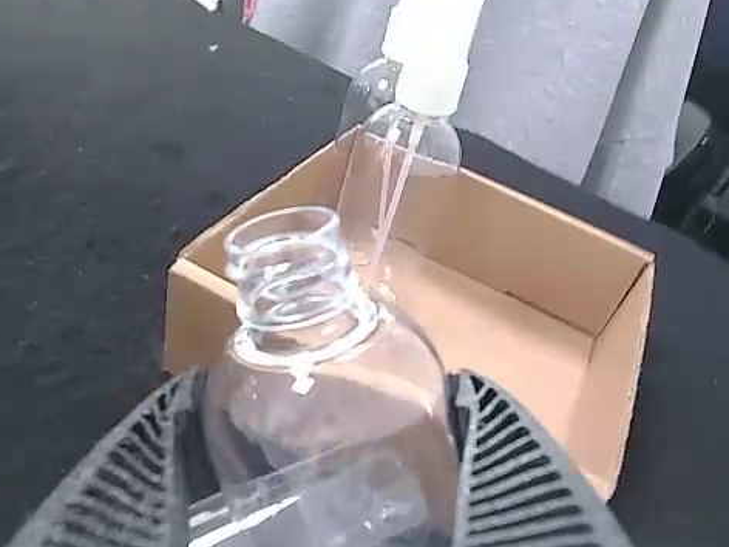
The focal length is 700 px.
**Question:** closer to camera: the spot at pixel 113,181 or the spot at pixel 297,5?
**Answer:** spot at pixel 113,181

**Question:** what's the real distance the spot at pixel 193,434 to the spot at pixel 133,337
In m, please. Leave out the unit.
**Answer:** 0.162

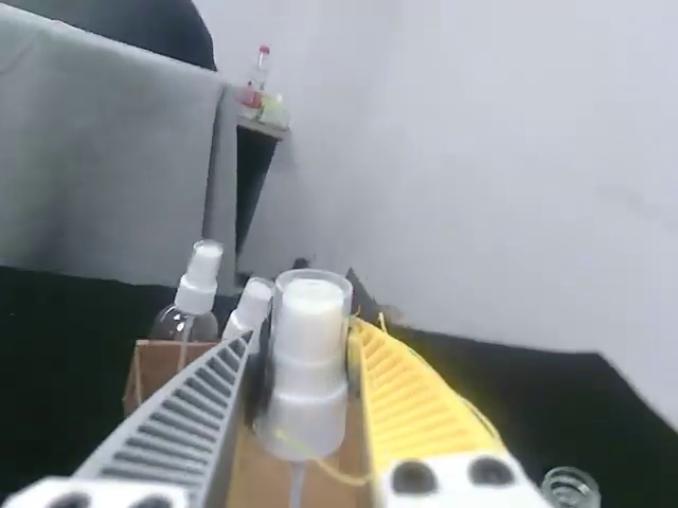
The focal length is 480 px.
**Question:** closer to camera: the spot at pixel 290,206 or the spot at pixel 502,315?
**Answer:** spot at pixel 502,315

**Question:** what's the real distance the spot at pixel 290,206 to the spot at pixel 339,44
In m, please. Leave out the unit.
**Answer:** 0.627

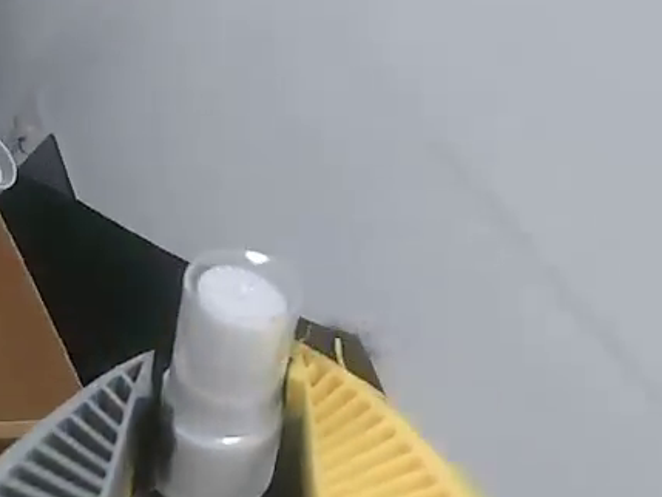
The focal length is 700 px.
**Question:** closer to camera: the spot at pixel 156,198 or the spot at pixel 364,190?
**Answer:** spot at pixel 364,190

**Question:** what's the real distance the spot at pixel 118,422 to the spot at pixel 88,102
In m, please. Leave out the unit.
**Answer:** 1.376

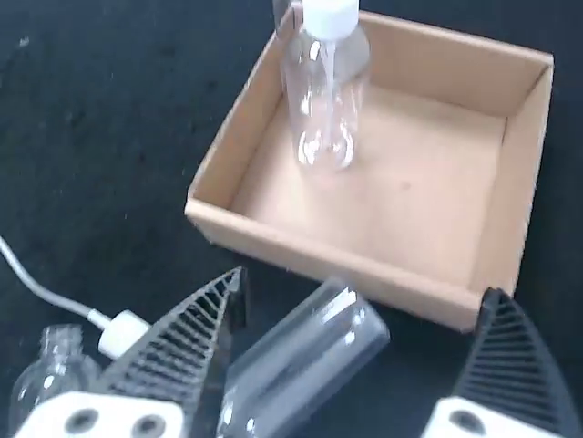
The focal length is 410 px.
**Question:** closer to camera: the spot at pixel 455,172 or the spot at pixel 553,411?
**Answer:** spot at pixel 553,411

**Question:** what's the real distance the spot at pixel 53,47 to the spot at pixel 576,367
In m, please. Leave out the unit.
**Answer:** 0.403

